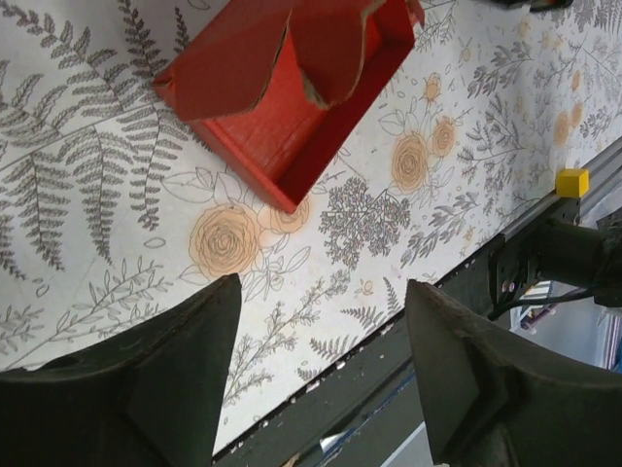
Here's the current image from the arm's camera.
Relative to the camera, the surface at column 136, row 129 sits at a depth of 0.18 meters.
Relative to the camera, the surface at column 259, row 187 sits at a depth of 0.21 meters.
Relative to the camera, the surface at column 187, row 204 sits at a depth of 0.20 meters.
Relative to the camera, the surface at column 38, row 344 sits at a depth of 0.17 meters.
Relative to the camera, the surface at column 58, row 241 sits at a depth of 0.17 meters.
